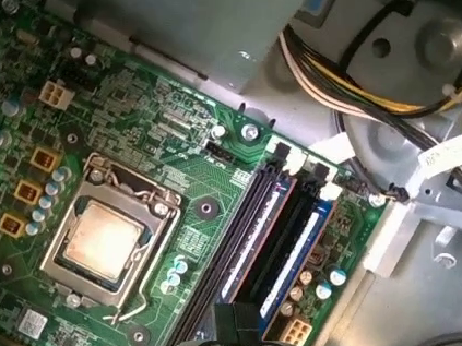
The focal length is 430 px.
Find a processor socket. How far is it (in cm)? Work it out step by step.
Location: (121, 218)
Endpoints: (80, 294), (140, 175)
Size in the image = √((140 − 80)² + (294 − 175)²) = 133 px
True size ≈ 6.7 cm
Distance from the camera = focal length × true size ÷ size in the image = 430 × 6.7 ÷ 133 = 21.7 cm
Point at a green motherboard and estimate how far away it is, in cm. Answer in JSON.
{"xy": [50, 129], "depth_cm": 21.3}
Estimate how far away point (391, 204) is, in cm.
22.4
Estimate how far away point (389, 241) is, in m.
0.223
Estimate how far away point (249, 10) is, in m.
0.106
